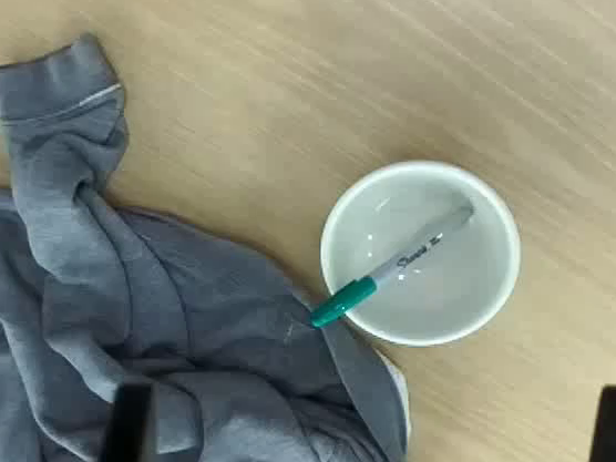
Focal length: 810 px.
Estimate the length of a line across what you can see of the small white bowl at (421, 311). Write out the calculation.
True span ≈ 13.0 cm
Edges: (320, 253), (520, 253)
Span in pixels = 520 − 320 = 200 px
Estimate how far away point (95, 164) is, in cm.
61.9
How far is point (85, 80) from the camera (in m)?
0.596
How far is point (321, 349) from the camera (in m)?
0.636
